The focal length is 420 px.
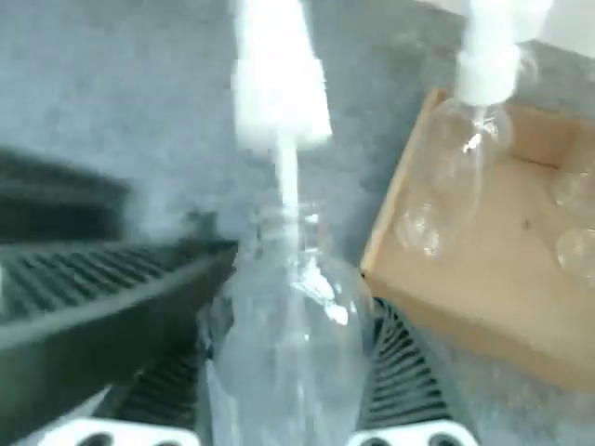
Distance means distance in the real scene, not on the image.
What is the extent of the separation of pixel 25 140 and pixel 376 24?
0.32 metres

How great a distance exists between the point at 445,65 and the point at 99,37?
0.33 meters

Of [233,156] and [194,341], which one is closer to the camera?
[194,341]

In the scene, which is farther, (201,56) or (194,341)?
(201,56)

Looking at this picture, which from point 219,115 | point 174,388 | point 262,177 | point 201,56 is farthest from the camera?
point 201,56

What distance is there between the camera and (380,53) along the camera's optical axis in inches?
14.72

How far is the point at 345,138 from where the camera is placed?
1.041 ft

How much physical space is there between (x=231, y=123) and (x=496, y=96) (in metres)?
0.21

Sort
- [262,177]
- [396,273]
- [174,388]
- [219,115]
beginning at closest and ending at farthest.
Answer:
[174,388] < [396,273] < [262,177] < [219,115]

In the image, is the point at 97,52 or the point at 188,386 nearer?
the point at 188,386

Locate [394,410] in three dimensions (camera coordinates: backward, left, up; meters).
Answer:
(-0.083, -0.017, -0.037)

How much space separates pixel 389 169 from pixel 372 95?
0.262 ft

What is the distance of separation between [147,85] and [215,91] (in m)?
0.06

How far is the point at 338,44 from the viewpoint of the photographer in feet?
1.26

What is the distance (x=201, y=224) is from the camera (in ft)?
0.91

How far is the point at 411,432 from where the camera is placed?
0.253 ft

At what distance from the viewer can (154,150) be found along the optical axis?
1.039 ft

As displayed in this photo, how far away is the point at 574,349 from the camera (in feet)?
0.73

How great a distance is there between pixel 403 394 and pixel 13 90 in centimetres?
42.0

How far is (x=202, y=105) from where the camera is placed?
34.4 cm

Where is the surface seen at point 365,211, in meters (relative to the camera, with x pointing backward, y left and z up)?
(-0.279, -0.039, 0.008)

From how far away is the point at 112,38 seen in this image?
404 mm

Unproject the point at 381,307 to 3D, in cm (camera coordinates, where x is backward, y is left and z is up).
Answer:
(-11.9, -2.1, -2.4)
